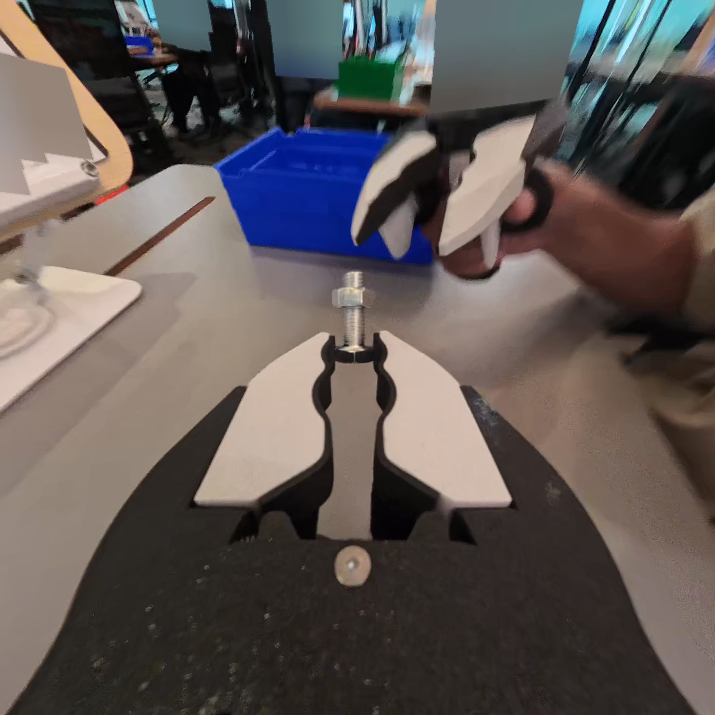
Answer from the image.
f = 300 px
[INFO] which farther the spot at pixel (x=232, y=16) or the spot at pixel (x=14, y=406): the spot at pixel (x=232, y=16)
[INFO] the spot at pixel (x=269, y=503) compared to the spot at pixel (x=532, y=205), nearer: the spot at pixel (x=269, y=503)
[INFO] depth reading for the spot at pixel (x=404, y=449): 0.074 m
[INFO] estimated 3D distance, the spot at pixel (x=14, y=406) to the spot at pixel (x=669, y=484): 0.516 m
[INFO] true distance the spot at pixel (x=404, y=449) to the spot at pixel (x=269, y=503): 0.033 m
[INFO] camera-to-spot at pixel (x=644, y=544) distance: 0.191 m
[INFO] lens-to-spot at pixel (x=669, y=484) distance: 0.216 m
